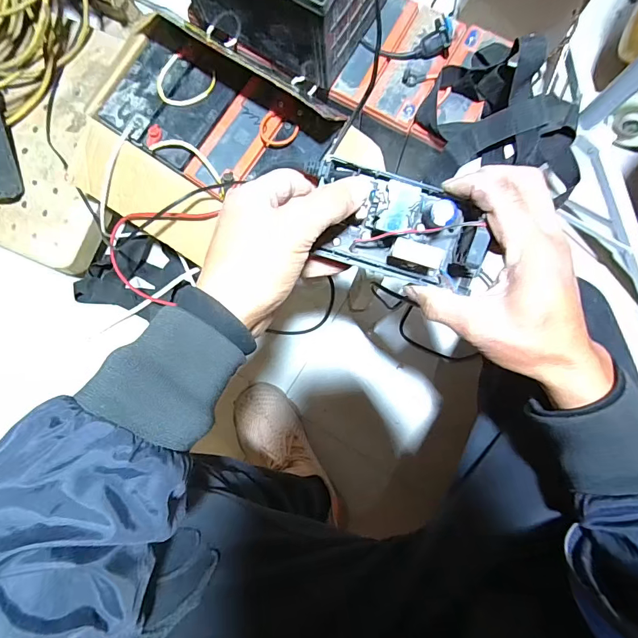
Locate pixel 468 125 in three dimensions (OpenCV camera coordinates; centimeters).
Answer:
(20.6, -26.5, 55.4)

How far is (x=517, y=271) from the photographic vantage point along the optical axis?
0.260 meters

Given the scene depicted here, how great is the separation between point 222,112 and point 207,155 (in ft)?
0.209

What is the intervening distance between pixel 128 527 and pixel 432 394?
58.4 cm

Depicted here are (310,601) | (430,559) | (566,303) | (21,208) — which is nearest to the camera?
(566,303)

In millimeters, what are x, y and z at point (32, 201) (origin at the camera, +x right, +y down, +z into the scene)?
(-479, -198, 675)

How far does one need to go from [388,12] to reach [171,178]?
394 millimetres

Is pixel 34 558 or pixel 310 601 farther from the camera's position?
pixel 310 601

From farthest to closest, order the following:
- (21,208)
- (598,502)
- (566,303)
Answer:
(21,208) → (598,502) → (566,303)

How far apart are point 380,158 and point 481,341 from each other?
349mm

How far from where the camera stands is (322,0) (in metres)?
0.428

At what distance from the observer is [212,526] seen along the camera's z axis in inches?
11.91

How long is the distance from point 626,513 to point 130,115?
702 millimetres

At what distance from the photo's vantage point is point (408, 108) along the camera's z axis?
0.579m

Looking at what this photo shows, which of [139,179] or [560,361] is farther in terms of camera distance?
[139,179]

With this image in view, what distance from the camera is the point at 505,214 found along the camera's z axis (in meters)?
0.257

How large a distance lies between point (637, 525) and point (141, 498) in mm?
330

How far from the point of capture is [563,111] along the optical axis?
1.675 ft

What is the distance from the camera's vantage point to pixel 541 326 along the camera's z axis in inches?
10.46

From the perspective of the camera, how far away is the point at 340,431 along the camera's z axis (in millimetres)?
732

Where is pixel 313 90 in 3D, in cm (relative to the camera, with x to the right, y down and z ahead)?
(-0.8, -33.1, 58.4)

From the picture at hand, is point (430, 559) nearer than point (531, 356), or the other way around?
point (531, 356)

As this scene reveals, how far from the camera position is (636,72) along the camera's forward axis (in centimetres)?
42.7
